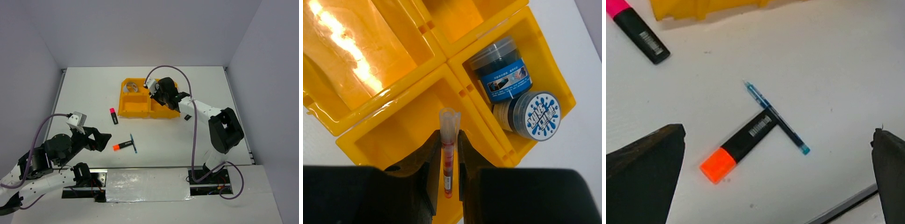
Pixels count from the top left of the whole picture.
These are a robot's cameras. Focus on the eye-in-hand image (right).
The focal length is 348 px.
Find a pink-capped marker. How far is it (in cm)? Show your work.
Location: (632, 26)
Endpoints: (625, 33), (642, 18)
Span in the image = sqrt((642 - 625)**2 + (33 - 18)**2) = 23 px
Actual span ~ 2.6 cm
Depth = focal length * actual span / span in the image = 348 * 2.6 / 23 = 39.3 cm
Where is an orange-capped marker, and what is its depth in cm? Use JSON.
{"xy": [740, 145], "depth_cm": 39.4}
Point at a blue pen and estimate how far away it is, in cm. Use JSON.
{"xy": [787, 130], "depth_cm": 42.8}
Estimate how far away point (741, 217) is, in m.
0.381
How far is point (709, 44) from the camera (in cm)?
44.2
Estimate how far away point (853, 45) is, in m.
0.512
